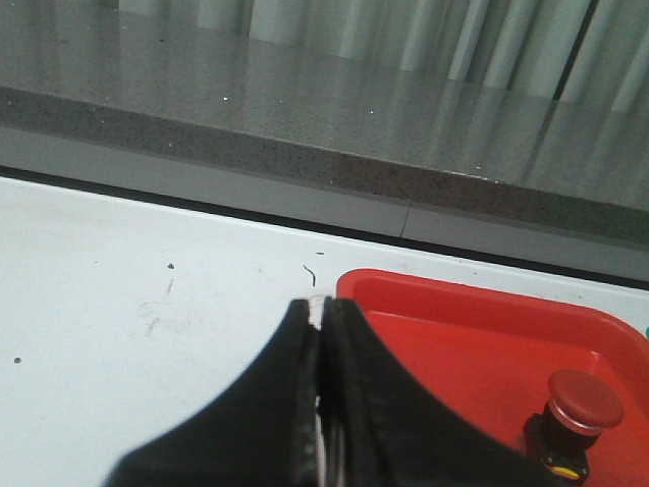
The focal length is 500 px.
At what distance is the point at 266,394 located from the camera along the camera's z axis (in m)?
0.077

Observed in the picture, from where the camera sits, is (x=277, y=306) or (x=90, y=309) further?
(x=277, y=306)

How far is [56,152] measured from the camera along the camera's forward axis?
1.697 feet

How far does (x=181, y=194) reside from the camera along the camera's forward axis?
0.540m

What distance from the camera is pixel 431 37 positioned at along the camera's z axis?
1.056 metres

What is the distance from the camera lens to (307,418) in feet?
0.243

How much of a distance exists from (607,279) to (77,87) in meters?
0.616

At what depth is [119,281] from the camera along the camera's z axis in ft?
1.339

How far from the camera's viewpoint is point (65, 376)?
0.318m

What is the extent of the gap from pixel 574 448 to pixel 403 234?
0.310 metres

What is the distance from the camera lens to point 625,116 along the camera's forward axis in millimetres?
1092

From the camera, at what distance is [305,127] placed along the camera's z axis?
553 mm

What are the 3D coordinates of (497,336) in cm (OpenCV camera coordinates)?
(15.0, 8.1, 44.0)

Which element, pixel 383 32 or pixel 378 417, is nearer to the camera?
pixel 378 417

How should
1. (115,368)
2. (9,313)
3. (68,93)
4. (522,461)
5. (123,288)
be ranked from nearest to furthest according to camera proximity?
(522,461) < (115,368) < (9,313) < (123,288) < (68,93)

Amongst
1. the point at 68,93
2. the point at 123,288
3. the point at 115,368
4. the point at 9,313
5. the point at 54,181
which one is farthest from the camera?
the point at 54,181

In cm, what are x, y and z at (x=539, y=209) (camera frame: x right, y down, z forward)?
(22.7, -3.6, 53.0)

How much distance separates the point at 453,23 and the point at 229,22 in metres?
0.476

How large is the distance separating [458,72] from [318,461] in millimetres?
1123

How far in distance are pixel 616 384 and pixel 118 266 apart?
42.2cm

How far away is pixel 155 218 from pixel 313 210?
164 mm

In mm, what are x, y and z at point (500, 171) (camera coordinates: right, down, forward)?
(195, -79, 550)
